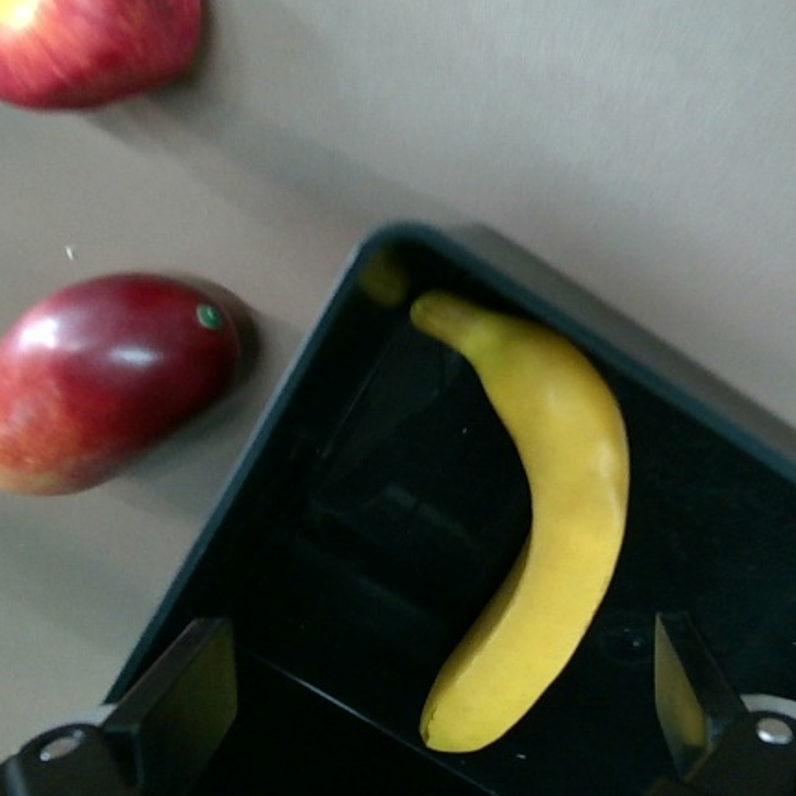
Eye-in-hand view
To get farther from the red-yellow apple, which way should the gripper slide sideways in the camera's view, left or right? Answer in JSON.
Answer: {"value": "right"}
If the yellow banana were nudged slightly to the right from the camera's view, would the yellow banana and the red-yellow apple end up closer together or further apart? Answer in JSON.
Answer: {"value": "further apart"}
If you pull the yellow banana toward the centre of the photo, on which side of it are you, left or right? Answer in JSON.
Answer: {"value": "left"}
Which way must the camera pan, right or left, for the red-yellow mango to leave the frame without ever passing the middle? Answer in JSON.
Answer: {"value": "right"}
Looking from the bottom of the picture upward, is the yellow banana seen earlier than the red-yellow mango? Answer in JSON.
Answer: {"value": "yes"}
